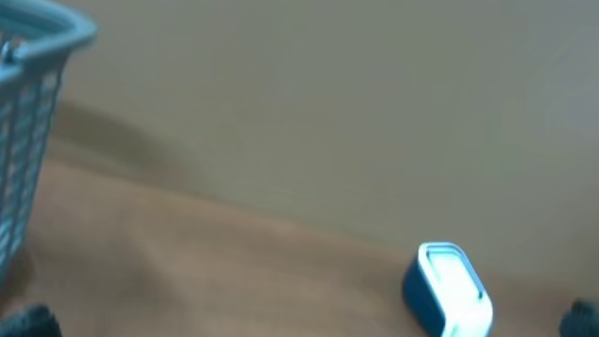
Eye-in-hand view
(1) depth of pixel x=126, y=231
(Unit: inches)
Solution: 25.3 inches
(2) depth of pixel x=102, y=49
(Unit: inches)
Solution: 26.3 inches
(3) depth of pixel x=40, y=27
(Unit: inches)
Solution: 18.6 inches
(4) depth of pixel x=14, y=179
(Unit: inches)
Solution: 16.8 inches
(5) depth of pixel x=51, y=299
(Unit: inches)
Solution: 20.0 inches
(6) depth of pixel x=317, y=325
(Unit: inches)
Solution: 23.3 inches
(7) More than 20 inches between the camera and pixel x=374, y=8?
Solution: yep
